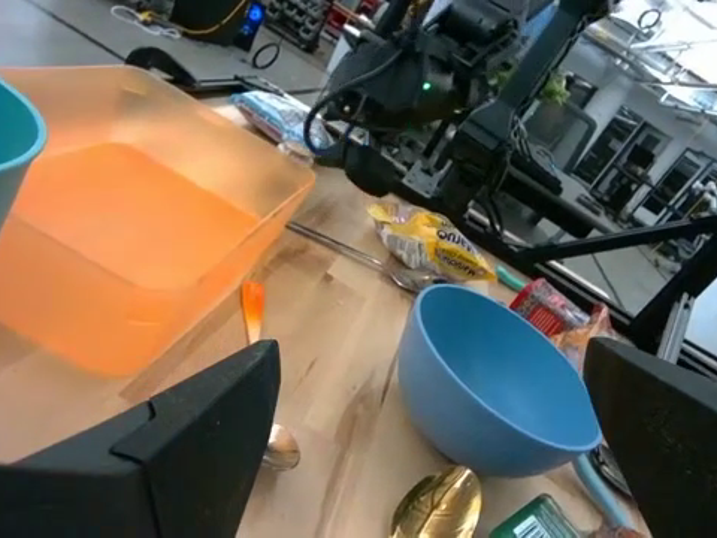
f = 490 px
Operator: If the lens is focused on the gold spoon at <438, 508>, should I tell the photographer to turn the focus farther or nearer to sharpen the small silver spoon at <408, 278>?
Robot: Farther
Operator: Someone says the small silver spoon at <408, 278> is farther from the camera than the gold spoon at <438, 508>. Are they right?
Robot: Yes
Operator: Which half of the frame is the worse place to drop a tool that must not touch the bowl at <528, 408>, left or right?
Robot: Right
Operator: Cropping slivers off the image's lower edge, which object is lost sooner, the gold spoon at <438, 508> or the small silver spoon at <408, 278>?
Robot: The gold spoon
